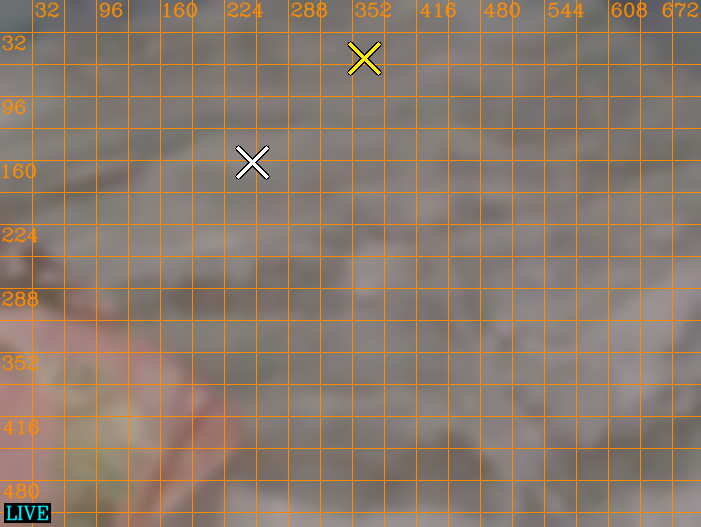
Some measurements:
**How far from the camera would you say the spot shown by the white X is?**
60.6 centimetres.

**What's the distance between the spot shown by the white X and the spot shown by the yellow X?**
13.9 centimetres.

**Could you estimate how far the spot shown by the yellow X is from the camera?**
70.4 centimetres.

